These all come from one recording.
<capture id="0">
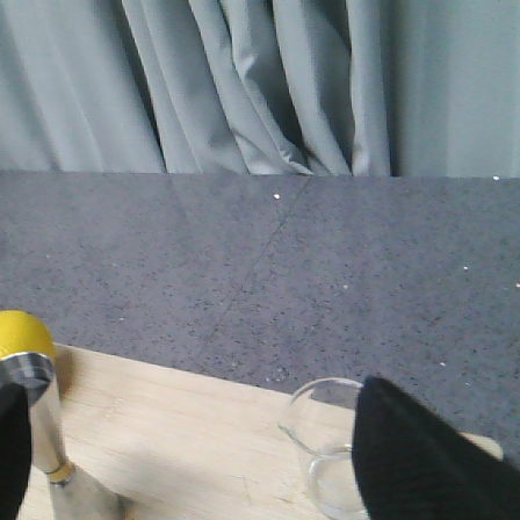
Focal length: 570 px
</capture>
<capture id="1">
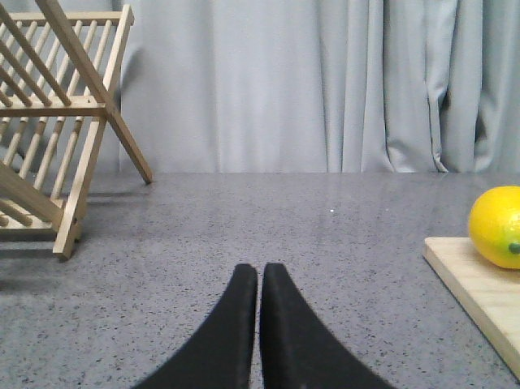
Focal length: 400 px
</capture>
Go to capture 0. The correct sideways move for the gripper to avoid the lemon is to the right.
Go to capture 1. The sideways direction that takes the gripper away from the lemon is left.
